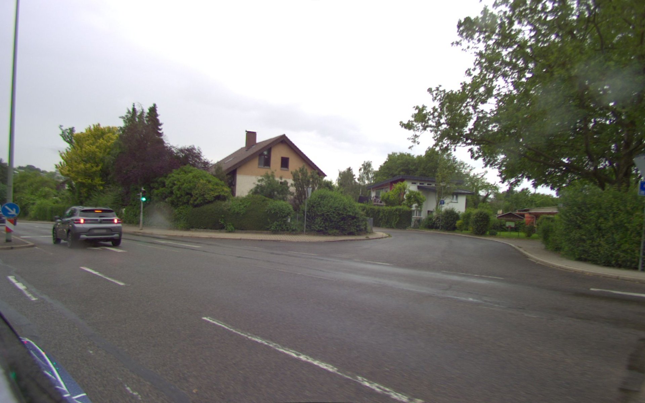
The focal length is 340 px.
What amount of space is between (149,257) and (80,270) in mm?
2579

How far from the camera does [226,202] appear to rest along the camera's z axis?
23.5 m

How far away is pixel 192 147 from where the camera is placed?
1207 inches

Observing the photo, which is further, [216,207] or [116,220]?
[216,207]

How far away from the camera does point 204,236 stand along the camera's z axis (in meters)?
20.6

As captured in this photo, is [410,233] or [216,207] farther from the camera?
[410,233]

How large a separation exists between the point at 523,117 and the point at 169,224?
885 inches

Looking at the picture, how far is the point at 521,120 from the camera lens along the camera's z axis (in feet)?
44.6

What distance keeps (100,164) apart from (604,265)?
141 ft

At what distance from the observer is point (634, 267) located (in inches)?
397

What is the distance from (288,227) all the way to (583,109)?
15.1 metres

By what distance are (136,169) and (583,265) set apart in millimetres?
31350

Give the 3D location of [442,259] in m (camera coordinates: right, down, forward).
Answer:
(4.42, 2.03, 11.83)

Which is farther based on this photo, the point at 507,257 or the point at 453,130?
the point at 453,130

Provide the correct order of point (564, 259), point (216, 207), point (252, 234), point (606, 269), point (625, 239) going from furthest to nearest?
point (216, 207)
point (252, 234)
point (564, 259)
point (625, 239)
point (606, 269)

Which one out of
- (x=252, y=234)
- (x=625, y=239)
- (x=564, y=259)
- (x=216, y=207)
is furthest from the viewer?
(x=216, y=207)

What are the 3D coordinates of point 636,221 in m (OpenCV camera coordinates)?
(9.55, 0.61, 10.03)

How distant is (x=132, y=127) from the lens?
95.9 feet

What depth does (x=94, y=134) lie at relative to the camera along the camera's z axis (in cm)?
3780

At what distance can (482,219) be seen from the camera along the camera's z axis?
95.4 ft

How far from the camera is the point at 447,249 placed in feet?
55.7

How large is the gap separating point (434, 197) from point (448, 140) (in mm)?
26933

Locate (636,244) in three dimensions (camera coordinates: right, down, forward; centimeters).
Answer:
(948, 128, 995)
